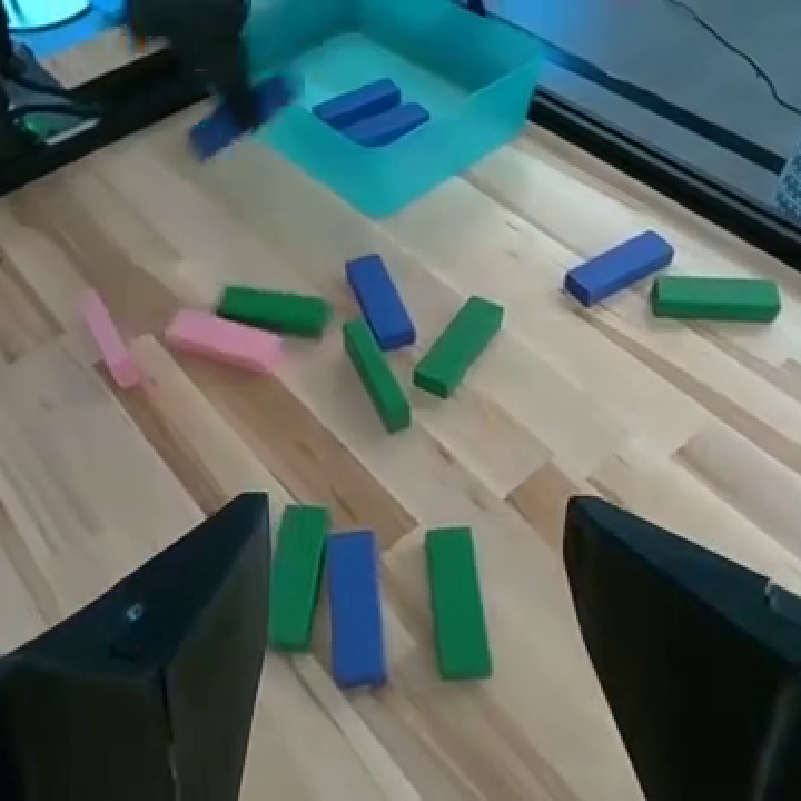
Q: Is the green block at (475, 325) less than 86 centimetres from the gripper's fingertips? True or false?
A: True
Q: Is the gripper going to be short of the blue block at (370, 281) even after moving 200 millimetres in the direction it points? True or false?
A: True
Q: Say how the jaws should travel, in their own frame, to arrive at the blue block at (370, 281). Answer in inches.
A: It's 0.5 inches left, 1.6 inches down and 15.4 inches forward in the gripper's frame.
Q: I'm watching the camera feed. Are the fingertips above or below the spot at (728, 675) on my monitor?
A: The fingertips appear above the spot at (728, 675) in the frame.
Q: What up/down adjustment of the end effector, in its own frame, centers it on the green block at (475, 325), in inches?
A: It's 2.4 inches down in the gripper's frame.
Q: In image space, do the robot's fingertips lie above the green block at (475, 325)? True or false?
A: False.
